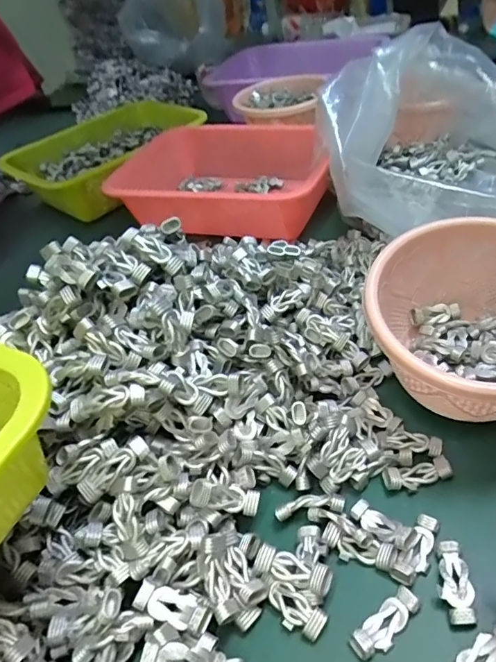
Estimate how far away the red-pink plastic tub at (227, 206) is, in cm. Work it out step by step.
Edges: (102, 185), (328, 185)
Physical size: about 29.4 cm
Size in pixels = 328 - 102 = 226 px
Focal length: about 480 px
Depth = focal length * physical size / size in pixels = 480 * 29.4 / 226 = 62.4 cm
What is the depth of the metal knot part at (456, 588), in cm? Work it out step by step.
Edges: (453, 540), (457, 626)
Physical size: about 4.8 cm
Size in pixels = sqrt((457 - 453)^2 + (626 - 540)^2) = 86 px
Depth = focal length * physical size / size in pixels = 480 * 4.8 / 86 = 26.8 cm
